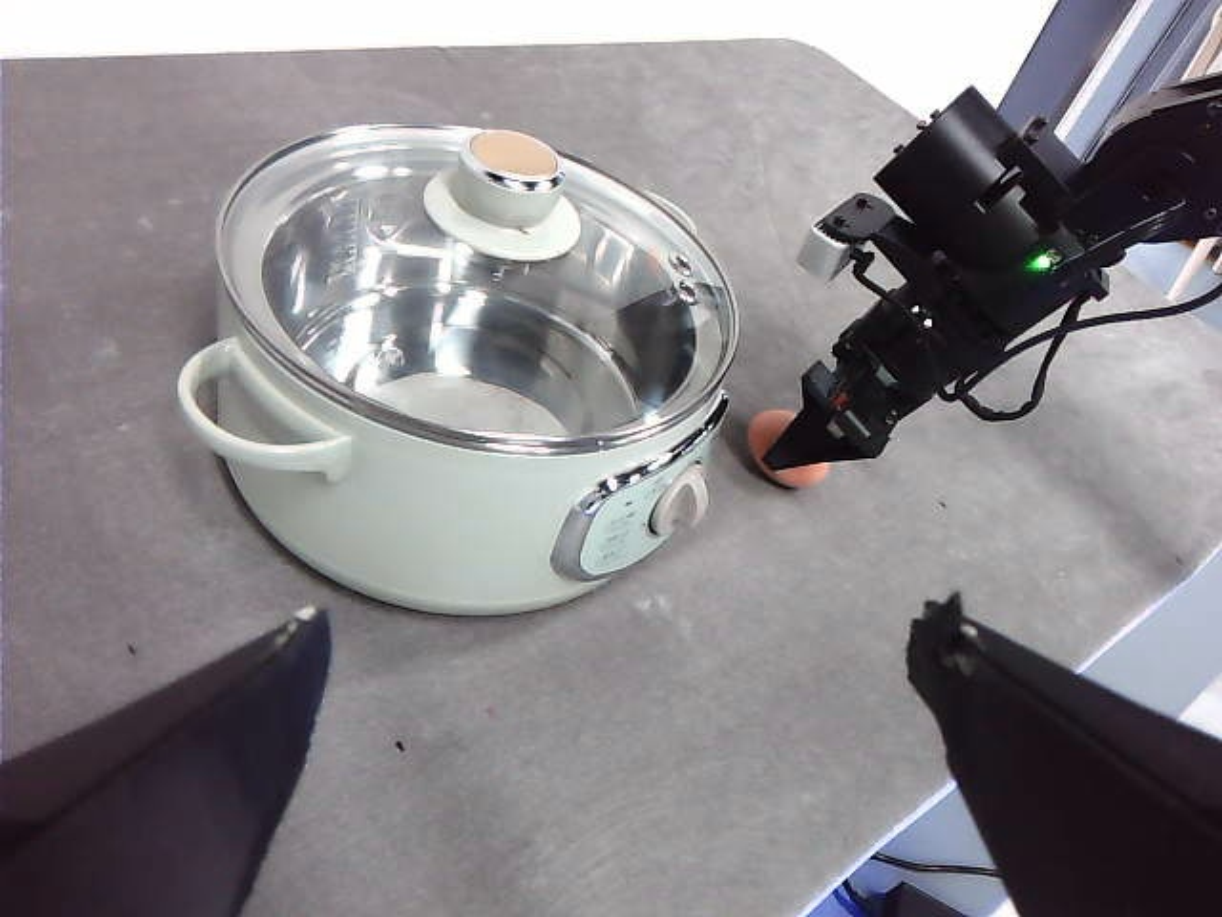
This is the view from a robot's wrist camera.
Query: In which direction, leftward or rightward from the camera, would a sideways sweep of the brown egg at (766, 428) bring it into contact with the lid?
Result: leftward
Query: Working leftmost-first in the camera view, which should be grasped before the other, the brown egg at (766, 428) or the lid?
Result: the lid
